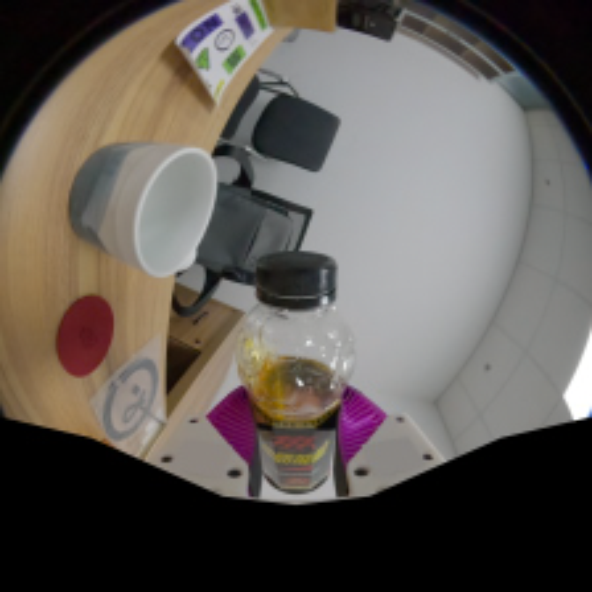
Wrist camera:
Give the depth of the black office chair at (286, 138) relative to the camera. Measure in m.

0.935 m

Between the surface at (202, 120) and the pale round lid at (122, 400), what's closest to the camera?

the surface at (202, 120)

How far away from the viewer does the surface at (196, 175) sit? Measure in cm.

14.0 cm

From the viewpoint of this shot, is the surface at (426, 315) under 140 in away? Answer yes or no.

yes

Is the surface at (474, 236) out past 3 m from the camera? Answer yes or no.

no

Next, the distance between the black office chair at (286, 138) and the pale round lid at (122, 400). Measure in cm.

116.9 cm

